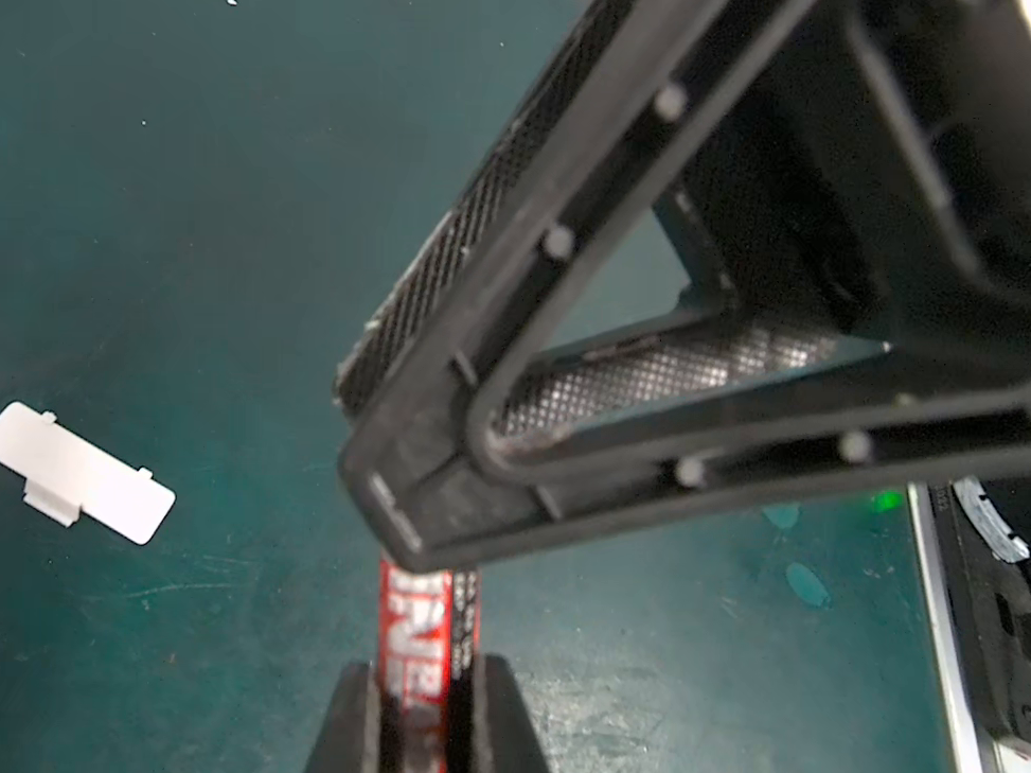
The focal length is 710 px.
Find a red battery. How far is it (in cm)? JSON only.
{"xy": [427, 604], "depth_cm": 8.7}
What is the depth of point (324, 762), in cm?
7.7
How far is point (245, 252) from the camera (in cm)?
27.5
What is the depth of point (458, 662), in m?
0.088
